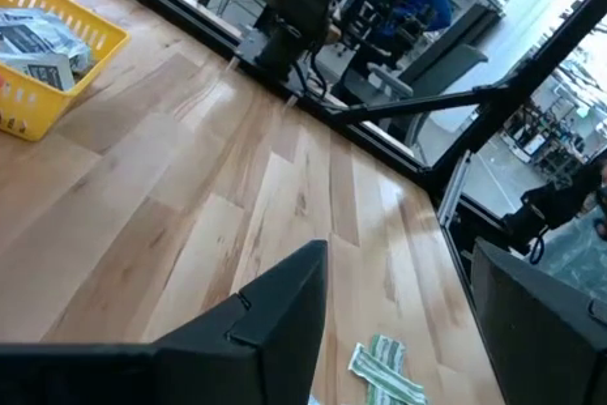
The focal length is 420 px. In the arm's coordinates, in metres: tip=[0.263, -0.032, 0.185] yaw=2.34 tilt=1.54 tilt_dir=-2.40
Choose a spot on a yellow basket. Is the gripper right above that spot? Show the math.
Yellow basket: pixel (26, 106)
Going straight down, the gripper lands: below the picture
Gap right in the picture ~ -0.199 m
Gap up in the picture ~ 0.194 m
Picture right, in the arm's axes = (cos(yaw), sin(yaw)) = (cos(2.34), sin(2.34)) = (-0.696, 0.718)
Picture up, in the arm's axes = (-sin(yaw), cos(yaw)) = (-0.718, -0.696)
Move = gap right * picture right + gap up * picture up = -0.199 * (-0.696, 0.718) + 0.194 * (-0.718, -0.696) = (-0.001, -0.278) m
New position = tip + move = (0.263, -0.032) + (-0.001, -0.278) = (0.262, -0.310) m
Distance to move = sqrt((-0.001)**2 + (-0.278)**2) = 0.278 m
Lined up (within 0.02 m)? 0.278 >= 0.02, so no
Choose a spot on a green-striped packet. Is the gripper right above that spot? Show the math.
Green-striped packet: pixel (409, 392)
Going straight down, the gripper lands: below the picture
Gap right in the picture ~ 0.161 m
Gap up in the picture ~ 0.176 m
Picture right, in the arm's axes = (cos(yaw), sin(yaw)) = (cos(2.34), sin(2.34)) = (-0.696, 0.718)
Picture up, in the arm's axes = (-sin(yaw), cos(yaw)) = (-0.718, -0.696)
Move = gap right * picture right + gap up * picture up = 0.161 * (-0.696, 0.718) + 0.176 * (-0.718, -0.696) = (-0.238, -0.007) m
New position = tip + move = (0.263, -0.032) + (-0.238, -0.007) = (0.025, -0.039) m
Distance to move = sqrt((-0.238)**2 + (-0.007)**2) = 0.238 m
Lined up (within 0.02 m)? 0.238 >= 0.02, so no
